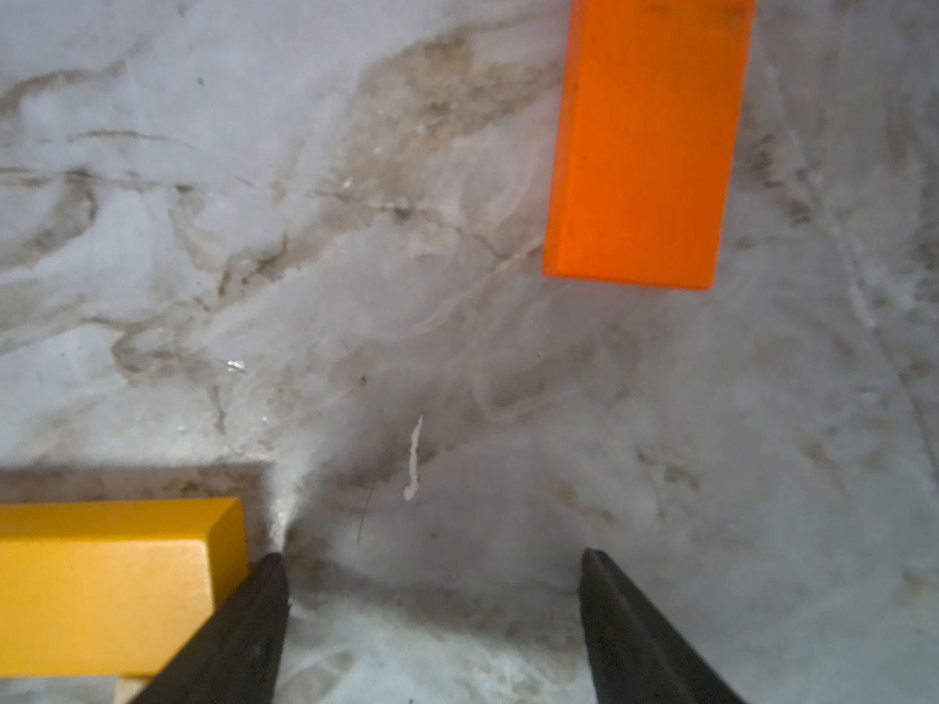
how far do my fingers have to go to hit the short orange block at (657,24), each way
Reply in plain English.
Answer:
About 37 millimetres right, 100 millimetres up and 23 millimetres forward.
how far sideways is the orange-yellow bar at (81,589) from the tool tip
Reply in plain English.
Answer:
About 71 millimetres left.
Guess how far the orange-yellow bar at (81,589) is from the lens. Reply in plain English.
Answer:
Roughly 83 millimetres.
